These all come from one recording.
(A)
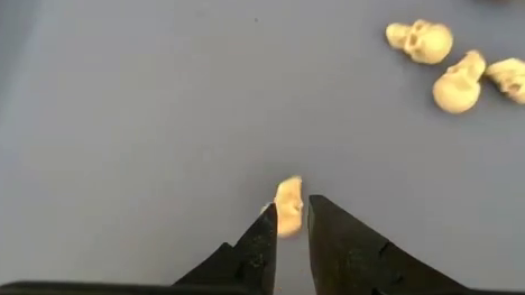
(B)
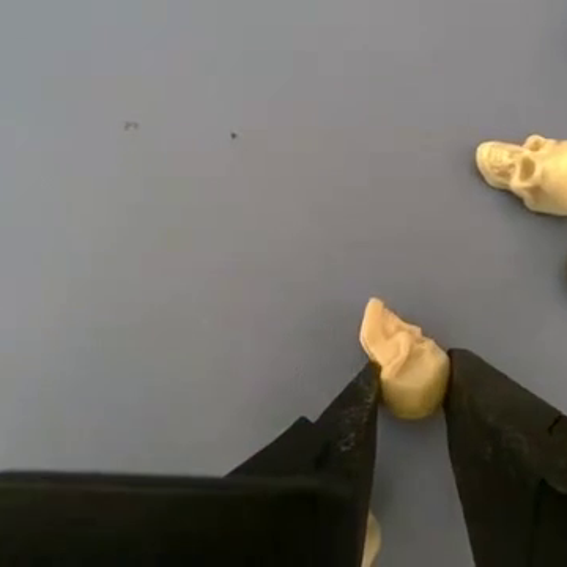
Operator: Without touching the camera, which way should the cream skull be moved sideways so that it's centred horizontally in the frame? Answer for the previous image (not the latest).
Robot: left
